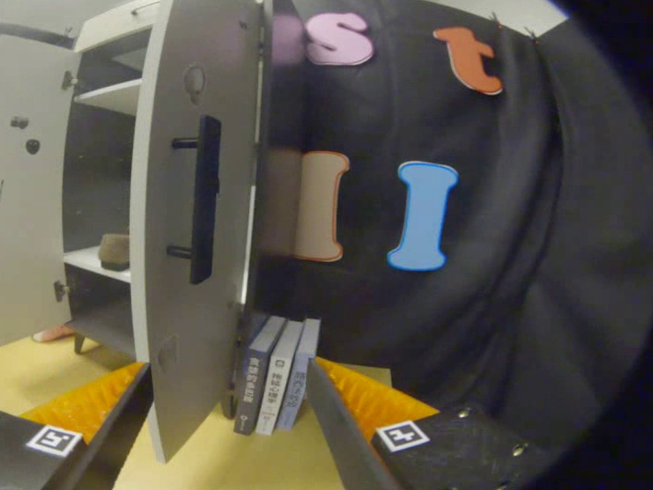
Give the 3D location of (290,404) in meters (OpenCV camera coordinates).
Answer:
(-0.044, 0.354, 0.503)

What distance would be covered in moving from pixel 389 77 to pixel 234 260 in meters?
0.644

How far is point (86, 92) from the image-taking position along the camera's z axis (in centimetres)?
44.0

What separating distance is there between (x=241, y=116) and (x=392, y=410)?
0.363 metres

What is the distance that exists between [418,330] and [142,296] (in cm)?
80.5

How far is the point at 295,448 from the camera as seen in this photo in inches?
18.42

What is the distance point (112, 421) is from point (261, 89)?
0.450 meters

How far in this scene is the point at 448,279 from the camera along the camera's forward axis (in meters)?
0.782

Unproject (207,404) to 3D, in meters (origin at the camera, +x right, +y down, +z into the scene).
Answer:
(-0.164, 0.288, 0.372)

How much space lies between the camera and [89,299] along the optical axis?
23.09 inches

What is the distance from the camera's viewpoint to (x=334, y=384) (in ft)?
0.408

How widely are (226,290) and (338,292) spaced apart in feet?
1.542

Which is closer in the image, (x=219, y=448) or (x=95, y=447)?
(x=95, y=447)

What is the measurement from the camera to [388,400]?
0.109m

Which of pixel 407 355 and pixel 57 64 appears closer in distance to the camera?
pixel 57 64

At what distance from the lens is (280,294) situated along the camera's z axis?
657 mm

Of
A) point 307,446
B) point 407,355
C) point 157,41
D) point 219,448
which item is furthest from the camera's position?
point 407,355

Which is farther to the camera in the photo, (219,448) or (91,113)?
(91,113)

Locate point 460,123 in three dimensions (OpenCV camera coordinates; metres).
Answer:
(0.385, -0.344, 0.663)

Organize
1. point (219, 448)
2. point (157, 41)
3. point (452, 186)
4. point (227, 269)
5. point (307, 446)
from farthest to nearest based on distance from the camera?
point (452, 186) > point (307, 446) > point (219, 448) > point (227, 269) > point (157, 41)

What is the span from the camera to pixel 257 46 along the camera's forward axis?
1.127 ft

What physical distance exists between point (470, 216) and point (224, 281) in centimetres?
66.3

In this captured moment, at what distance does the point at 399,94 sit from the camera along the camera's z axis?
0.649 m
